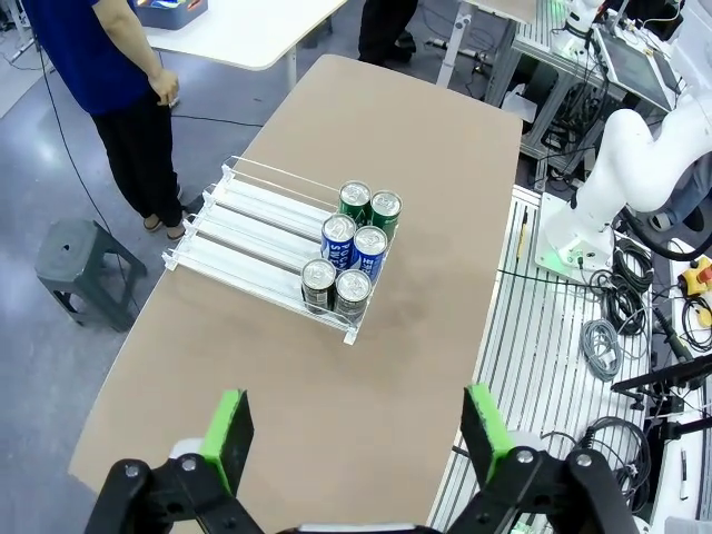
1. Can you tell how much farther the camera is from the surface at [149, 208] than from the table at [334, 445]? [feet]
3.2
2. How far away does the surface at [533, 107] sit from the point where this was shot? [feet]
6.5
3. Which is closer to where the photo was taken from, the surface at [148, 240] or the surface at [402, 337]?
surface at [402, 337]
